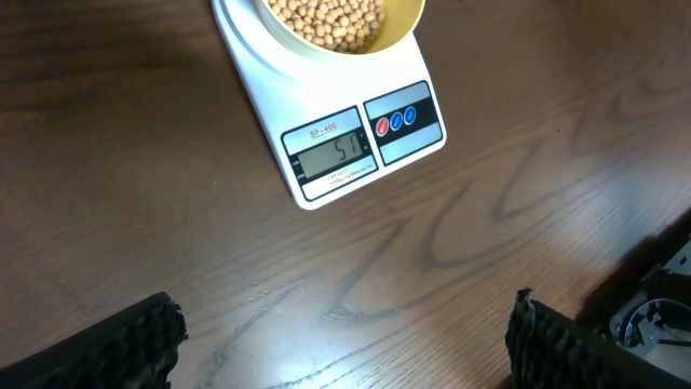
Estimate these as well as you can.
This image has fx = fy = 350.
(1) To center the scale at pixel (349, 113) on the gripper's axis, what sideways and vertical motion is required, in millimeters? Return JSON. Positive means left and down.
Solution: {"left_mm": 0, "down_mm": -8}
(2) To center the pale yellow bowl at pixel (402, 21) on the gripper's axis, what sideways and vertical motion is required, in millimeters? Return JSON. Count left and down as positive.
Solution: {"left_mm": -38, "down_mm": -74}
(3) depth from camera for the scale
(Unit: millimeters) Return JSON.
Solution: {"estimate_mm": 276}
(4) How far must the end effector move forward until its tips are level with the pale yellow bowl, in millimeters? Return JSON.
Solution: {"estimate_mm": 204}
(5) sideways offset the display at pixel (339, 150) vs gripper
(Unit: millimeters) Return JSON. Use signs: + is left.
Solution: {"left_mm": 7}
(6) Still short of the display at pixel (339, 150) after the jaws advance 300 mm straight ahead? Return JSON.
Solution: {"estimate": false}
